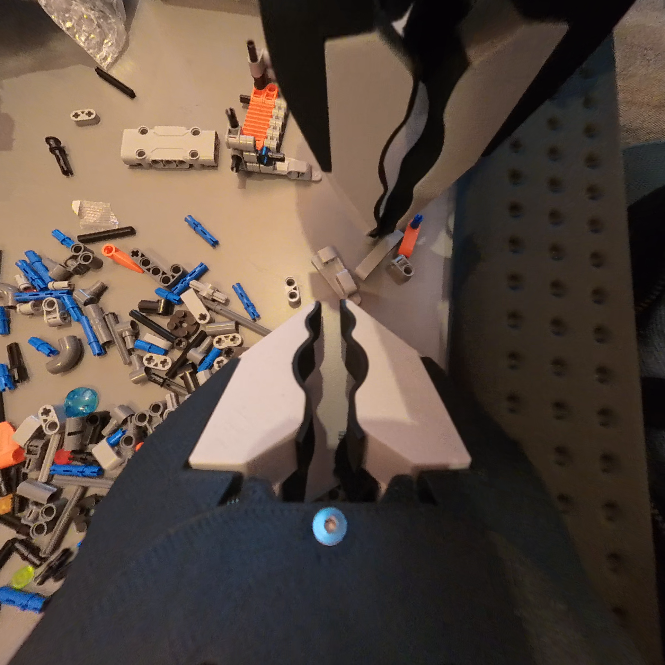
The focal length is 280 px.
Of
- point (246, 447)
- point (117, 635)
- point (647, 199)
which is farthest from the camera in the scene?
point (647, 199)

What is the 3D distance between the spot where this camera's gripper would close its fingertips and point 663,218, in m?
0.229

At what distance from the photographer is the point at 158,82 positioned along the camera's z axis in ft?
0.628

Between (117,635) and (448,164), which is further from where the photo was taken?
(448,164)

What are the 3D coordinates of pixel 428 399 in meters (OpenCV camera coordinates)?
(0.027, 0.019, 0.079)

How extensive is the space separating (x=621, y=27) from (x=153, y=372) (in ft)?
6.903

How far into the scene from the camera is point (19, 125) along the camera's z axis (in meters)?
0.181

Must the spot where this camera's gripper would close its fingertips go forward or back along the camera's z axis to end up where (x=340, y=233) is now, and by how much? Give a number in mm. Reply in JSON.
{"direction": "forward", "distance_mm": 25}

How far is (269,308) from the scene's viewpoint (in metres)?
0.166

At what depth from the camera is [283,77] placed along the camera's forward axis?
2.89 inches

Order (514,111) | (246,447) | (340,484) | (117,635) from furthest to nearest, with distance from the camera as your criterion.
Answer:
(340,484) > (514,111) > (246,447) > (117,635)

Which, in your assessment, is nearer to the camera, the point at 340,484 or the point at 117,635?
the point at 117,635

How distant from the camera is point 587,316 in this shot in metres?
0.151

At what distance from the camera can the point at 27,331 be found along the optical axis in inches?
6.17

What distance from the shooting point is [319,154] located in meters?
0.097

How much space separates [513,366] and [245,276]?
15.7 centimetres

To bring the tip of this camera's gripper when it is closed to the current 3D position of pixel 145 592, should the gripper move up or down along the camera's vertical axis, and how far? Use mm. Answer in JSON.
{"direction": "down", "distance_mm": 54}

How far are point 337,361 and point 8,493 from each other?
0.177 m

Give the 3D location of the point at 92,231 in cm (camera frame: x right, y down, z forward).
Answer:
(-14.5, -6.1, 16.9)

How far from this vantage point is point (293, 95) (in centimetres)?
7.8

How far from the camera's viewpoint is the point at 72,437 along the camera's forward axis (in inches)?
5.53

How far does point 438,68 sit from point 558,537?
0.122 metres

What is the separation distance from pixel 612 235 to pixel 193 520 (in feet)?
0.771

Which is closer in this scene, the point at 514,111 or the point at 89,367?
the point at 514,111

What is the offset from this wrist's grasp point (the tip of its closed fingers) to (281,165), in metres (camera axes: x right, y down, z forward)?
(-0.032, -0.090, 0.026)

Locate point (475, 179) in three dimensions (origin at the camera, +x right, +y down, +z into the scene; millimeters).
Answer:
(87, -93, 169)
